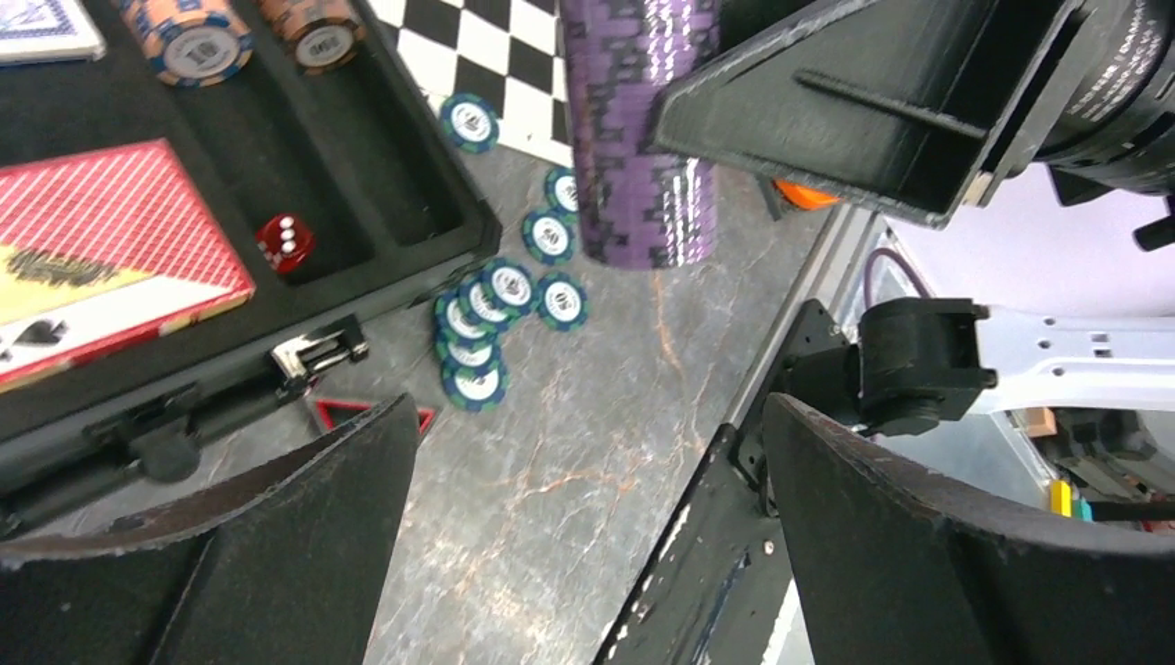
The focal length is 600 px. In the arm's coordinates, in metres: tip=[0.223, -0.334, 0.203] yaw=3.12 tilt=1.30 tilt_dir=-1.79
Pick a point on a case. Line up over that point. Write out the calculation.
Case: pixel (320, 146)
Spot straight below the gripper: (376, 484)
Offset right in the picture ≈ -0.058 m
Offset up in the picture ≈ 0.135 m
Picture right, in the arm's axes = (cos(yaw), sin(yaw)) = (cos(3.12), sin(3.12)) = (-1.000, 0.022)
Picture up, in the arm's axes = (-sin(yaw), cos(yaw)) = (-0.022, -1.000)
Move = offset right · picture right + offset up · picture up = -0.058 · (-1.000, 0.022) + 0.135 · (-0.022, -1.000) = (0.055, -0.136) m
Goal = tip + move = (0.223, -0.334) + (0.055, -0.136) = (0.278, -0.470) m
Length of the move = √(0.055² + (-0.136)²) = 0.147 m
Lined up before moving (within 0.02 m)? 0.147 ≥ 0.02, so no
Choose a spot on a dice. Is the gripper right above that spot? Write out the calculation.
Dice: pixel (283, 236)
Spot straight below the gripper: (376, 484)
Offset right in the picture ≈ -0.065 m
Offset up in the picture ≈ 0.090 m
Picture right, in the arm's axes = (cos(yaw), sin(yaw)) = (cos(3.12), sin(3.12)) = (-1.000, 0.022)
Picture up, in the arm's axes = (-sin(yaw), cos(yaw)) = (-0.022, -1.000)
Move = offset right · picture right + offset up · picture up = -0.065 · (-1.000, 0.022) + 0.090 · (-0.022, -1.000) = (0.063, -0.091) m
Goal = tip + move = (0.223, -0.334) + (0.063, -0.091) = (0.286, -0.425) m
Length of the move = √(0.063² + (-0.091)²) = 0.111 m
Lined up (within 0.02 m)? 0.111 ≥ 0.02, so no
